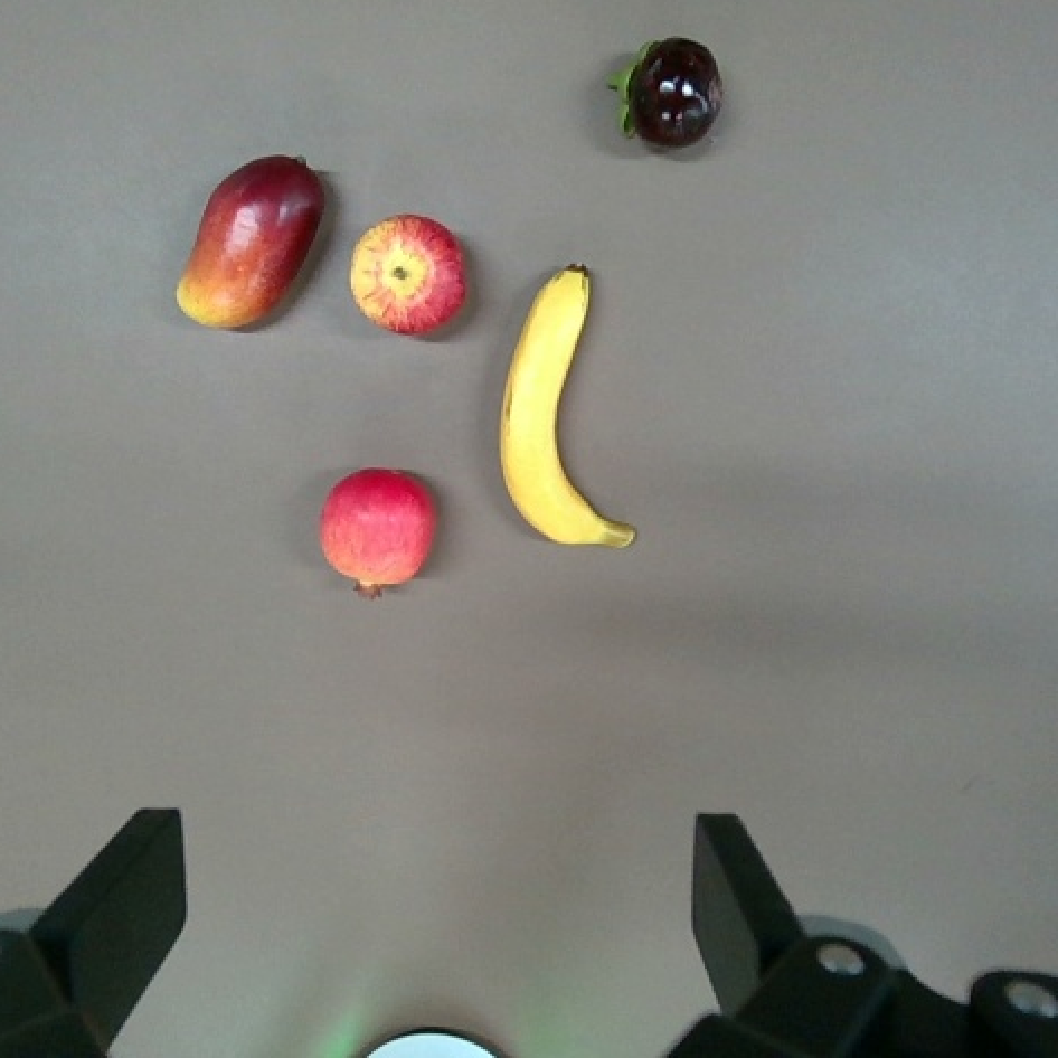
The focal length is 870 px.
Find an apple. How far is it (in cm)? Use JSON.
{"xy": [408, 262], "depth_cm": 52.7}
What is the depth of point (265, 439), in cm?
61.6
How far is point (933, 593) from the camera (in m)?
0.623
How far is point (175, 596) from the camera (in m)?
0.643
